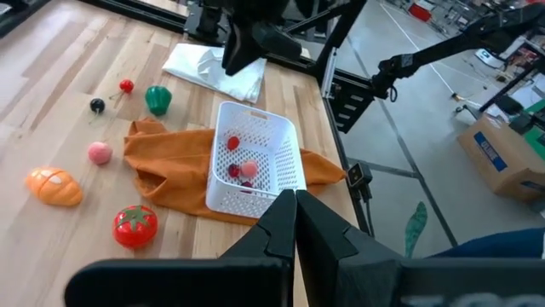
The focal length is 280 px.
Input: If the lens is focused on the red cherry at 233,141, should I tell the photographer to turn the focus farther or nearer to sharpen the red tomato at 134,221?
Output: nearer
Input: From the camera's view, can you rule out the red tomato at 134,221 being to the left of the red cherry at 233,141?
Output: no
Input: Suppose someone mistakenly exchanged the positions of the red tomato at 134,221 and the red cherry at 233,141. Would the red tomato at 134,221 end up on the right or left of the red cherry at 233,141 from this camera's view?
Output: right
Input: If the red tomato at 134,221 were put where the red cherry at 233,141 is and the red cherry at 233,141 where the red tomato at 134,221 is, would the red cherry at 233,141 be moving toward the camera?
Output: yes
Input: If the photo were rotated 90 degrees clockwise, which would be further right: the red tomato at 134,221 or the red cherry at 233,141?
Output: the red cherry
